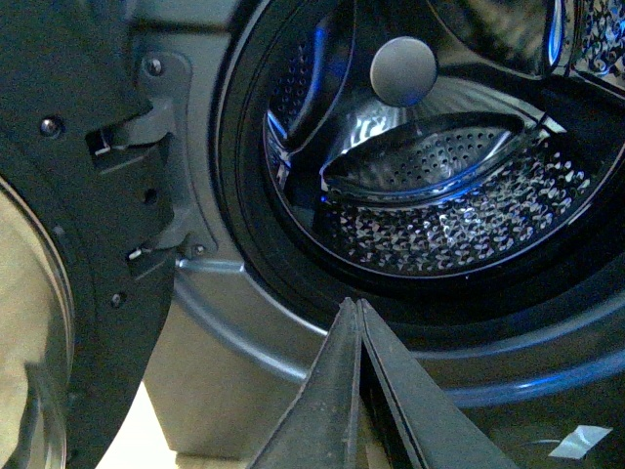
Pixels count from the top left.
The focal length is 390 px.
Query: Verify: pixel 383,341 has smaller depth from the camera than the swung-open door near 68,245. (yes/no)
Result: Yes.
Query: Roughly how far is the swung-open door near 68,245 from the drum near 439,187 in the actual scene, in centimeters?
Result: 69 centimeters.
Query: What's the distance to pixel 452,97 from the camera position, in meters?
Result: 0.69 meters.
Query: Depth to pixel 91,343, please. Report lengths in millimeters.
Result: 248 millimeters.
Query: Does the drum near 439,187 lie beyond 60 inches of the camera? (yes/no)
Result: No.
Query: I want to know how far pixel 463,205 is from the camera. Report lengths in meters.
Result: 0.73 meters.
